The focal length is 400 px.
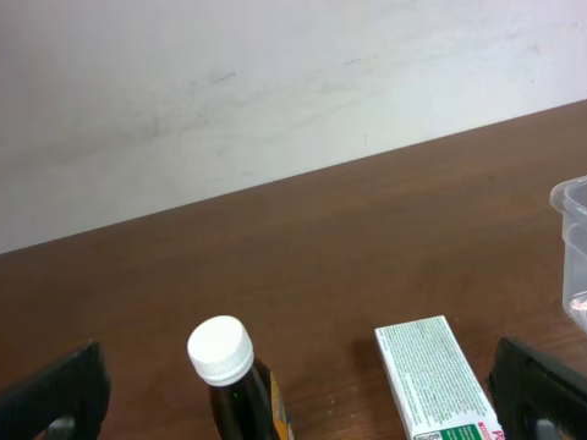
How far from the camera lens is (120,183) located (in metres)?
0.635

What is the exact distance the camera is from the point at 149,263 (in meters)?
0.520

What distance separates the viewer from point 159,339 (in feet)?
1.264

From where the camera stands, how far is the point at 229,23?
539 millimetres

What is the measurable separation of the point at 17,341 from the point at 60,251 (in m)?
0.206

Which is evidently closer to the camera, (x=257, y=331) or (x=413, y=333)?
(x=413, y=333)

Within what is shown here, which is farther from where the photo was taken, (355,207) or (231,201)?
(231,201)

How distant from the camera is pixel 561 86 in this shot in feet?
2.003

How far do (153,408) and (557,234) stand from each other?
1.285 feet

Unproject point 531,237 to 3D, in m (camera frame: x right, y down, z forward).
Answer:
(0.230, 0.017, 0.375)

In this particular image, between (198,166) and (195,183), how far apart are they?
0.099ft

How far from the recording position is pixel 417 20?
1.809 feet

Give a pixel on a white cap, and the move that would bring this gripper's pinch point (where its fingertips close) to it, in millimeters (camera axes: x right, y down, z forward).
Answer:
[231, 379], offset (-29, 36, 80)

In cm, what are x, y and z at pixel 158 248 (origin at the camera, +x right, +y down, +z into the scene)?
(-18.5, 3.9, 54.7)

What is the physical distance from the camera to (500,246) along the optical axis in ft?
1.233

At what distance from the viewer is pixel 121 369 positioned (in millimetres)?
362

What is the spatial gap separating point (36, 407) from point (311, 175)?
1.890ft

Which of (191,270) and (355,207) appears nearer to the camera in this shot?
(191,270)
